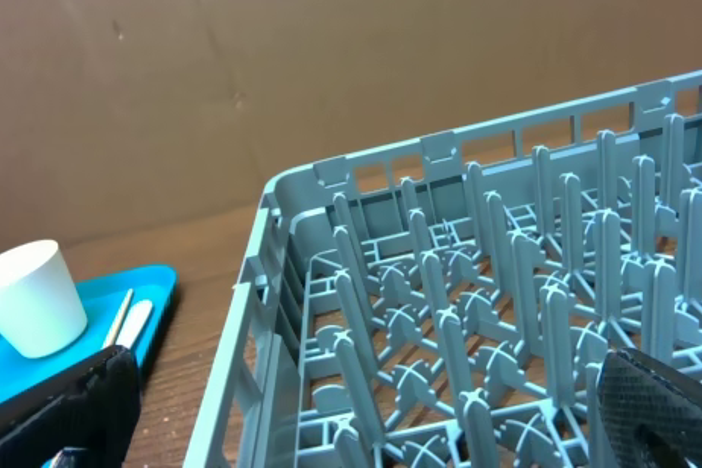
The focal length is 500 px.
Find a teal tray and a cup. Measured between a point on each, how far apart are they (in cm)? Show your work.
Teal tray: at (0, 374), depth: about 42.6 cm
Cup: at (20, 286), depth: about 39.4 cm
Offset in the image plane: about 9.3 cm
Depth offset = 42.6 - 39.4 = 3.2 cm
Distance = sqrt(offset in the image plane^2 + depth offset^2) = sqrt(9.3^2 + 3.2^2) = 9.8 cm
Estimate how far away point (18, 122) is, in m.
0.588
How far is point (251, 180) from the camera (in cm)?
63.2
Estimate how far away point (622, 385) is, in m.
0.088
